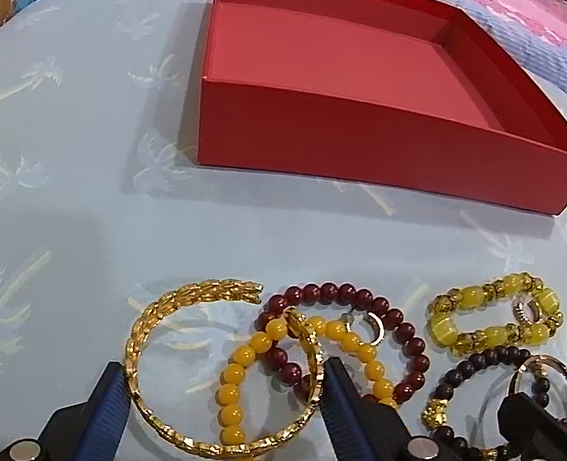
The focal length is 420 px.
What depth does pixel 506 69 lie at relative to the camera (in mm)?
307

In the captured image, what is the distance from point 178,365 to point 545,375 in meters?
0.168

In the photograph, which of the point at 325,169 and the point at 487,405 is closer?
the point at 487,405

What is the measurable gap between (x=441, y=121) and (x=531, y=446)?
14.3cm

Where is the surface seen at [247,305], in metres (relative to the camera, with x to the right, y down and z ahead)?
(-0.014, 0.029, 0.161)

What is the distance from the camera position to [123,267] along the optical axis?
6.25 inches

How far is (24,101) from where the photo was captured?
0.698 ft

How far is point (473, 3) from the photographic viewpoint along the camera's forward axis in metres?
0.459

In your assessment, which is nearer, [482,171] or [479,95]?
[482,171]

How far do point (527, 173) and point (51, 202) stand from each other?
0.824 ft

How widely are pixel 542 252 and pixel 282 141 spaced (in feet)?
0.555

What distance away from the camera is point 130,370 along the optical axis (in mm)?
115

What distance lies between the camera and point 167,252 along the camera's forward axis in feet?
0.550

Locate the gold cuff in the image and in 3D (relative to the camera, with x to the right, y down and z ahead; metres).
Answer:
(221,368), at (-0.021, 0.049, 0.142)

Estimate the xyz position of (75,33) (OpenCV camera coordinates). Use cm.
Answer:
(-15.6, -15.8, 27.7)

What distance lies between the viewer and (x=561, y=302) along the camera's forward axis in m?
0.202

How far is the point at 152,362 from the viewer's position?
0.451 ft

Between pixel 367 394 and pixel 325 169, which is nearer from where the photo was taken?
pixel 367 394
